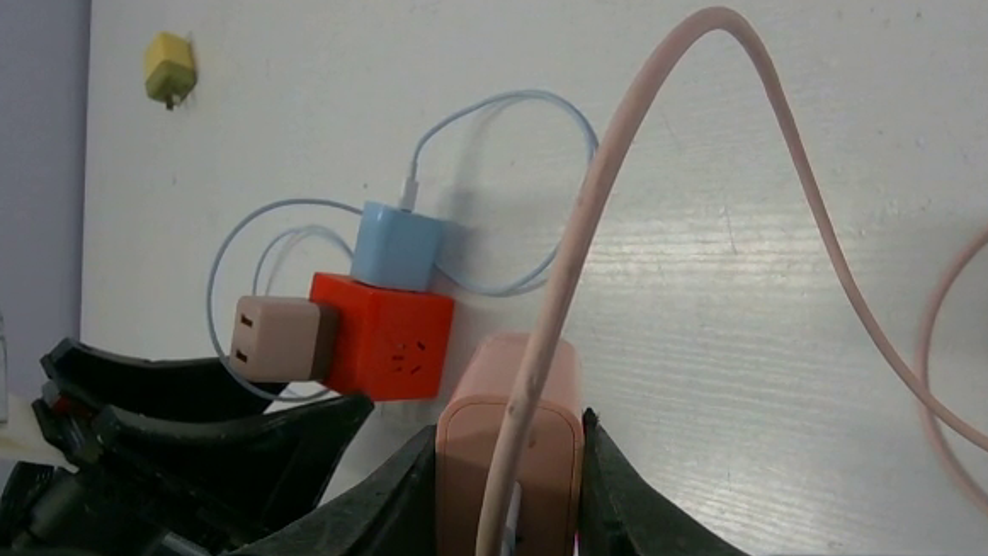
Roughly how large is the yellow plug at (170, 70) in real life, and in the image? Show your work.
Real size ≈ 6.2 cm
Edges: (170, 34), (170, 109)
Size in the image = 109 - 34 = 75 px
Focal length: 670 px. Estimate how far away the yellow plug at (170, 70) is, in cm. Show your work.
Depth = focal length × real size / size in the image = 670 × 6.2 / 75 = 55.4 cm
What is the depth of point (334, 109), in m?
0.451
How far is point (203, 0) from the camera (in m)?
0.567
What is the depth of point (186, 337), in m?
0.584
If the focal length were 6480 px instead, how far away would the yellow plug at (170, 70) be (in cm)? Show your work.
Depth = focal length × real size / size in the image = 6480 × 6.2 / 75 = 535.7 cm
